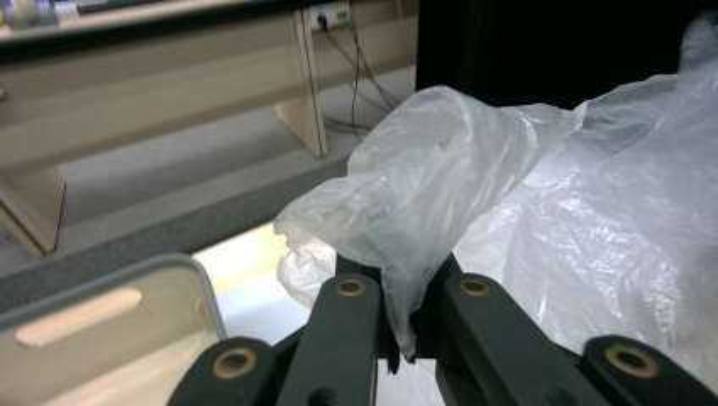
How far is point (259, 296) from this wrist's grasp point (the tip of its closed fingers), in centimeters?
28.8

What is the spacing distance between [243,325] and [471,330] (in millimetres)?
321

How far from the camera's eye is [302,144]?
2016 millimetres

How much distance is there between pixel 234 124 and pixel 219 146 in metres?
0.269

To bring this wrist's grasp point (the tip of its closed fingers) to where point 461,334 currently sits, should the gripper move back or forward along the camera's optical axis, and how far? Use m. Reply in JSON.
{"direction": "back", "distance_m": 0.049}

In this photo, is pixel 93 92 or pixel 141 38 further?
pixel 93 92

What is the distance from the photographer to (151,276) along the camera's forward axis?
0.290m

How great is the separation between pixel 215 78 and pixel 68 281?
3.030ft

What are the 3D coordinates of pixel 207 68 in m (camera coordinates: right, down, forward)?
(-0.573, -0.511, 1.383)

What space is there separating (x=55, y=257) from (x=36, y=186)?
32.7 centimetres

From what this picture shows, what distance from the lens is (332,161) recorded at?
185.9 centimetres

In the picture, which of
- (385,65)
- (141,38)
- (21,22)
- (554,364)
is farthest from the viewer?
(385,65)

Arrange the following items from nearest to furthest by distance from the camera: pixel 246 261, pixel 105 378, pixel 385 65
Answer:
pixel 105 378 < pixel 246 261 < pixel 385 65

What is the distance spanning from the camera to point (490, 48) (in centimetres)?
128.9

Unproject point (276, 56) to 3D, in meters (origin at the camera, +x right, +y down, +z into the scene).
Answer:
(-0.335, -0.601, 1.497)

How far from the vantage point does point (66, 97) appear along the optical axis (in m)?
1.212

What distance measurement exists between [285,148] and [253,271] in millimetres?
1658

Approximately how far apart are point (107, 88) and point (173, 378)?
4.295ft

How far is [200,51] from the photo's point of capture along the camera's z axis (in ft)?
4.400

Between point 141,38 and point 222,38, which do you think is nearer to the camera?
point 141,38

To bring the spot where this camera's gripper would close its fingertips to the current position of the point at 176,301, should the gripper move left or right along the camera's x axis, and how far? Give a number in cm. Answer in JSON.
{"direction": "left", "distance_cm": 16.4}

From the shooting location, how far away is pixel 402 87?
1.942m

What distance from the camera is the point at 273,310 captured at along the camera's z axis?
35.2 centimetres

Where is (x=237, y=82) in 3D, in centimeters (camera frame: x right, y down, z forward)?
(-48.6, -48.9, 147.1)

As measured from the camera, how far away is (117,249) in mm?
1447

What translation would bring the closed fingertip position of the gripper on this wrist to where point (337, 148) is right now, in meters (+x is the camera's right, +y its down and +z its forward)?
(-0.122, -0.305, 1.857)

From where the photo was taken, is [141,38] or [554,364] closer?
[554,364]
